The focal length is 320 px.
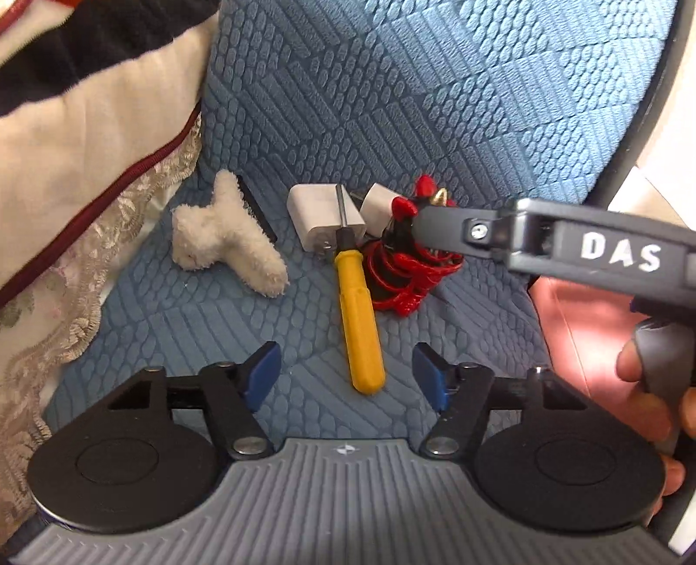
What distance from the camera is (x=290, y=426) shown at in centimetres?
17.0

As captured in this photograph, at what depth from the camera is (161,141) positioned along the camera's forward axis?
188 mm

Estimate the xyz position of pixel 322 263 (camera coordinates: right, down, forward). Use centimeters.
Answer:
(-2.0, -1.0, 25.6)

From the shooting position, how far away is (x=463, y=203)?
291 millimetres

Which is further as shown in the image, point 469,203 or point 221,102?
point 469,203

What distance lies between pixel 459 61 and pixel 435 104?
4.4 cm

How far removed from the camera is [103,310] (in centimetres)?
16.8

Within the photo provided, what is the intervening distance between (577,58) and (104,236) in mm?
375

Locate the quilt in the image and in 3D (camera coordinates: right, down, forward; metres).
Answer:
[87,131], at (-0.133, -0.074, 0.114)

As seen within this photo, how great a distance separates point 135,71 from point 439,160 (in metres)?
0.245

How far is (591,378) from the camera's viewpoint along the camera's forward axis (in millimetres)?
213

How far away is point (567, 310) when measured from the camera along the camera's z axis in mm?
266

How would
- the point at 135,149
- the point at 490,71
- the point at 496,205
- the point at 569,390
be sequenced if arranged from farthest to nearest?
1. the point at 496,205
2. the point at 490,71
3. the point at 135,149
4. the point at 569,390

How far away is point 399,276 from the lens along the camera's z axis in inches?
9.13

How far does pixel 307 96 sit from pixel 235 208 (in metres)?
0.107

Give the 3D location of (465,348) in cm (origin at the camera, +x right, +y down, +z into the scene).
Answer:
(9.3, 5.7, 24.4)

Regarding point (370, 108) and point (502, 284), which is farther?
point (502, 284)

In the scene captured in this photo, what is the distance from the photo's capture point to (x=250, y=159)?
0.267 m
